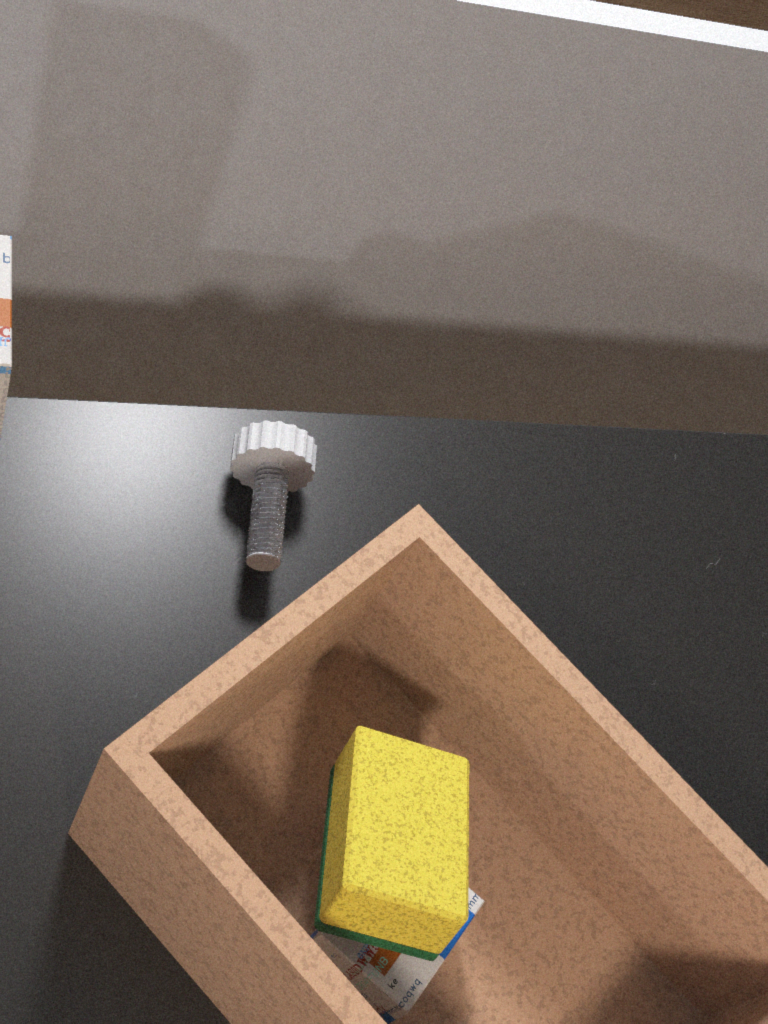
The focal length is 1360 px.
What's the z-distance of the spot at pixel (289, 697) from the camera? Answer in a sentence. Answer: From where the picture was taken, the spot at pixel (289, 697) is about 726 mm away.
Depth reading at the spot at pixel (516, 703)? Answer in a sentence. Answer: Along the camera's viewing axis, the spot at pixel (516, 703) is 678 mm out.
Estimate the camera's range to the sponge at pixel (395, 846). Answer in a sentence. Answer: The sponge at pixel (395, 846) appears at a camera distance of 606 mm.
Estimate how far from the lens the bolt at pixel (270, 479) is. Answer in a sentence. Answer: The distance between the lens and the bolt at pixel (270, 479) is 754 mm.
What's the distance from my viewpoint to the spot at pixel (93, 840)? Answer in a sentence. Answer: The depth of the spot at pixel (93, 840) is 635 mm.
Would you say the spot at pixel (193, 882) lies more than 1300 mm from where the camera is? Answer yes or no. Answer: No
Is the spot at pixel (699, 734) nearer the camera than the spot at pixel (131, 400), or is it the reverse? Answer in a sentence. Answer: Checking the spot at pixel (699, 734) against the spot at pixel (131, 400), the one with less depth is the spot at pixel (699, 734).
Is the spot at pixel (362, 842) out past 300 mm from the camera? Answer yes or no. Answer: Yes
